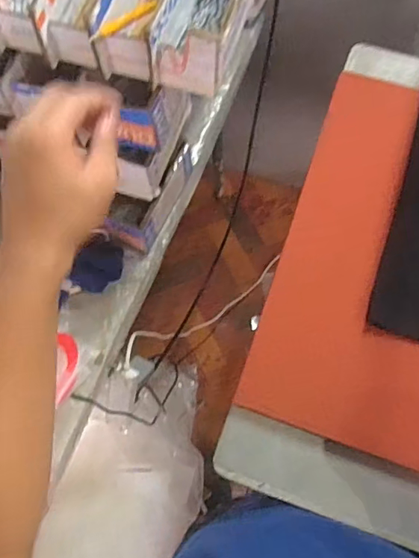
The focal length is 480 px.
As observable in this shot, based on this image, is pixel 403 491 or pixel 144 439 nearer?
pixel 403 491

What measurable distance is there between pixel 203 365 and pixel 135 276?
78.1 cm

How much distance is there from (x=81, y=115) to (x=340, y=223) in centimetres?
32.4

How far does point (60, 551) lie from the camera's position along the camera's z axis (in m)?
0.842

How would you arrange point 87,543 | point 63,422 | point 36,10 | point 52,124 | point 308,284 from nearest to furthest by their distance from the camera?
1. point 52,124
2. point 36,10
3. point 308,284
4. point 63,422
5. point 87,543

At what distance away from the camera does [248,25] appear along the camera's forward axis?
2.790 feet

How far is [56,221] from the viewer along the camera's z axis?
321 mm

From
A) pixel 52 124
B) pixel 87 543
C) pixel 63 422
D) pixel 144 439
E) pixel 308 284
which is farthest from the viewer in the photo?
pixel 144 439

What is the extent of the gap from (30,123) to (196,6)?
1.012 feet

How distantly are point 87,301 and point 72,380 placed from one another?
109 mm

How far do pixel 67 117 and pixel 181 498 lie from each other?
786 millimetres

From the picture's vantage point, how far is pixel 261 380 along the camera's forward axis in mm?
517

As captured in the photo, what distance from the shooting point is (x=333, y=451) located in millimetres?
496

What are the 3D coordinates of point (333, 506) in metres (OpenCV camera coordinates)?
(0.126, 0.231, 0.483)

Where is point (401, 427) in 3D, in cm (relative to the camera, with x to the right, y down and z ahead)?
(20.4, 15.8, 50.6)

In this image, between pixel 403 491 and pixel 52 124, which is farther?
pixel 403 491

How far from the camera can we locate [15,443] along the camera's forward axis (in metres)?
0.316

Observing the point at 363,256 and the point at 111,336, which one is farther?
the point at 111,336

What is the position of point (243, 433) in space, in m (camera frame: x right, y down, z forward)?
(0.036, 0.163, 0.501)

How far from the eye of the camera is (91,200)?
1.094ft

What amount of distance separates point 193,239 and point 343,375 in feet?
3.483

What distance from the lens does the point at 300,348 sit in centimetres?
52.7

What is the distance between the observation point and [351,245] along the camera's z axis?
54.2cm
